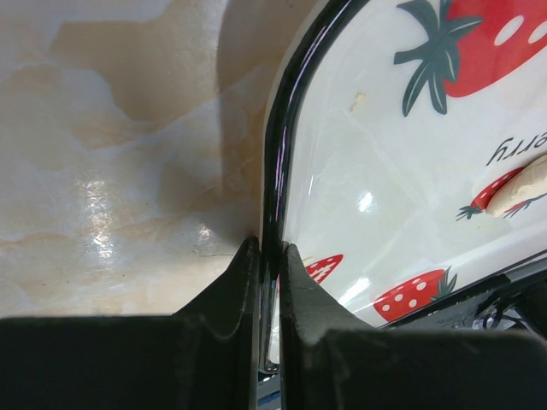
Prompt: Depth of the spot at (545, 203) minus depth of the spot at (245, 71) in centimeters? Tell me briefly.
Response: I'd say 18.2 cm.

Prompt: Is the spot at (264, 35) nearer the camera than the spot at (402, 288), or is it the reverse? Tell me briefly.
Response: Should be the spot at (264, 35).

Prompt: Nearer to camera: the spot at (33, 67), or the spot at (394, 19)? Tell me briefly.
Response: Closer: the spot at (33, 67)

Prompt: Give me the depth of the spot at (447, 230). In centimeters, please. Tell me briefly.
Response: Looks like 22.8 cm.

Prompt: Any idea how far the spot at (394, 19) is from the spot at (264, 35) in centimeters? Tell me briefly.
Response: Around 3.7 cm.

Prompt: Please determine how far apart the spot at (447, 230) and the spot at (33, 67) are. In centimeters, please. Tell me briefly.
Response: It comes to 22.4 cm.

